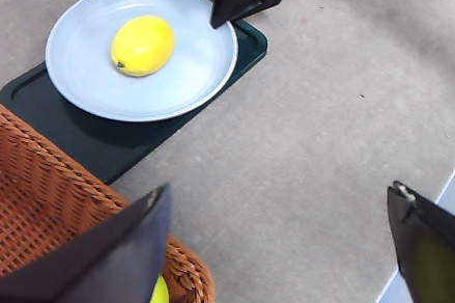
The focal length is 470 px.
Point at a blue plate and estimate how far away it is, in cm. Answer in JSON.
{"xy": [192, 76], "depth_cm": 52.6}
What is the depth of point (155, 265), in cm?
9.6
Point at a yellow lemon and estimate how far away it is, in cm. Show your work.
Location: (144, 45)
Endpoints: (111, 46), (174, 46)
Size in pixels = 174 - 111 = 63 px
Actual size ≈ 6.5 cm
Depth = focal length * actual size / size in pixels = 470 * 6.5 / 63 = 48.5 cm
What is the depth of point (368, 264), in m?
0.086
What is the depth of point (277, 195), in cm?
45.9
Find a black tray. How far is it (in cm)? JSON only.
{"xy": [98, 139], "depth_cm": 47.0}
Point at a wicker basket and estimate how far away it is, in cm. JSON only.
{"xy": [4, 186], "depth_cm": 43.0}
